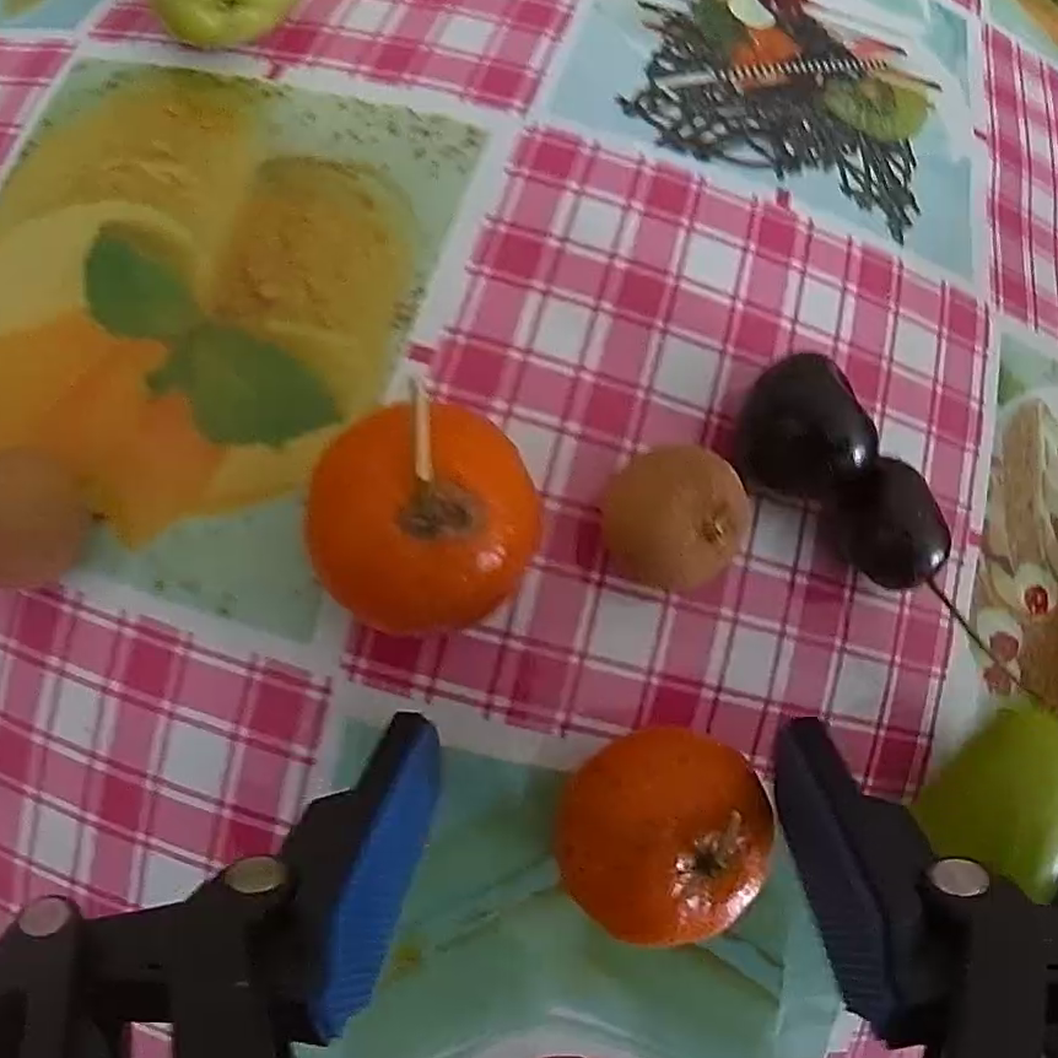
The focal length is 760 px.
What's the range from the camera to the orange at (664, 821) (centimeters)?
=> 10.7
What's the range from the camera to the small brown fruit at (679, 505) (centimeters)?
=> 12.3
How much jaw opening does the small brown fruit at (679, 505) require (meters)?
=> 0.025
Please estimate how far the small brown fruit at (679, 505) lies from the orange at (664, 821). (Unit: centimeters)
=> 5.0
